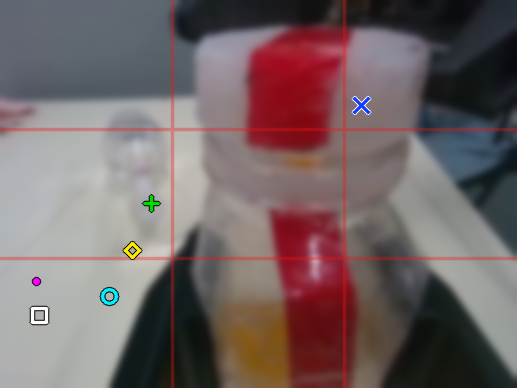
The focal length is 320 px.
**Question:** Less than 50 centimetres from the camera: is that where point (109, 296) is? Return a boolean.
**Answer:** True

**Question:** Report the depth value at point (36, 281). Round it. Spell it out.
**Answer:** Twenty-five centimetres.

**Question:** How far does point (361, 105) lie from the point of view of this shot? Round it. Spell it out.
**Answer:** Six centimetres.

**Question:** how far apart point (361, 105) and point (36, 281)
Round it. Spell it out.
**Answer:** Twenty-nine centimetres.

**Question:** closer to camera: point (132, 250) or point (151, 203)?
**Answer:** Point (132, 250).

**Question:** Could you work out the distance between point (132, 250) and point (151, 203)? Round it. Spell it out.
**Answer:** Six centimetres.

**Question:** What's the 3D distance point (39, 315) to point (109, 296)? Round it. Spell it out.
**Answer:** Five centimetres.

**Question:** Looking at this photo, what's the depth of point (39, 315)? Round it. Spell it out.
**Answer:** Twenty-three centimetres.

